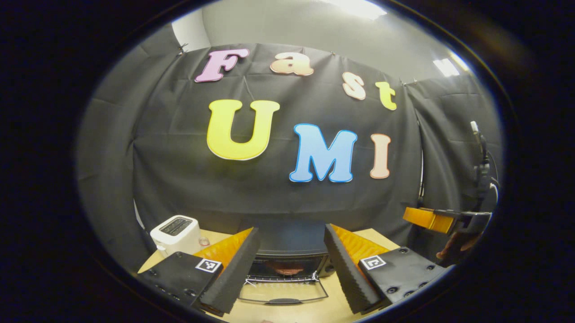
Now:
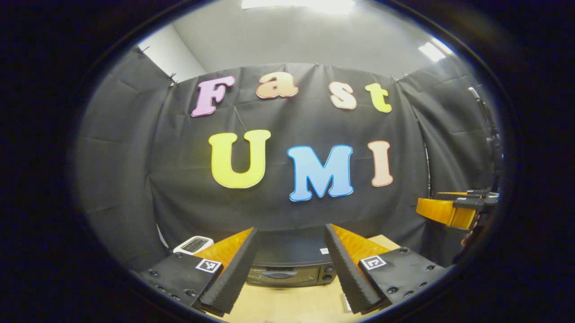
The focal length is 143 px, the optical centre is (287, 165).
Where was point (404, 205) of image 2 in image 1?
[396, 201]
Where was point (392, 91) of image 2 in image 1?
[399, 92]
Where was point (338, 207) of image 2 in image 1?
[336, 194]
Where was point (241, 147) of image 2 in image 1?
[245, 116]
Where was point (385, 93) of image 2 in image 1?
[393, 92]
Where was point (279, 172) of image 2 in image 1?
[281, 147]
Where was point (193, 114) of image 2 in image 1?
[197, 79]
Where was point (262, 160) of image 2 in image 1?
[267, 131]
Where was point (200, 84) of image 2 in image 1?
[211, 53]
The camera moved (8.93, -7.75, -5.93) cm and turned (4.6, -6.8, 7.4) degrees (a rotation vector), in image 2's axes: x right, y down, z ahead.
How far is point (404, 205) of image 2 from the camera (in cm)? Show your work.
In image 1: (396, 201)
Lens distortion: too large to triangulate
Depth ~ 77.1 cm
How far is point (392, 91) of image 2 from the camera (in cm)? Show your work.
In image 1: (399, 92)
Lens distortion: too large to triangulate
Depth ~ 80.3 cm
